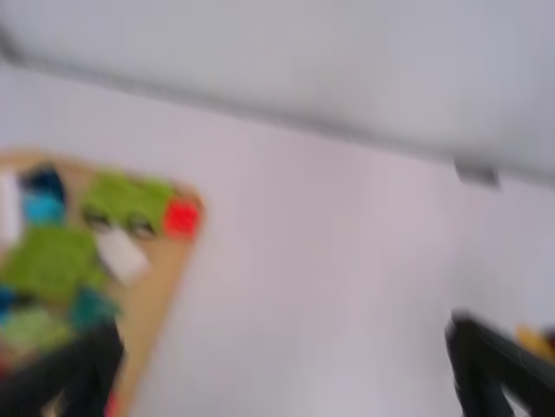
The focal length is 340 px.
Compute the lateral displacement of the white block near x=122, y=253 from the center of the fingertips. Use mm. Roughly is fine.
169 mm to the left

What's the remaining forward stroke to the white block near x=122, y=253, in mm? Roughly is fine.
Around 226 mm

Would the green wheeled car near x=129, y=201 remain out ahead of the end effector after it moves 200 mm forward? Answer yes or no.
Yes

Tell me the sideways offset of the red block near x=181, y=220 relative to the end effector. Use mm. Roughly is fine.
114 mm to the left

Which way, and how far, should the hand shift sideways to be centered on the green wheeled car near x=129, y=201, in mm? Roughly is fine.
173 mm to the left

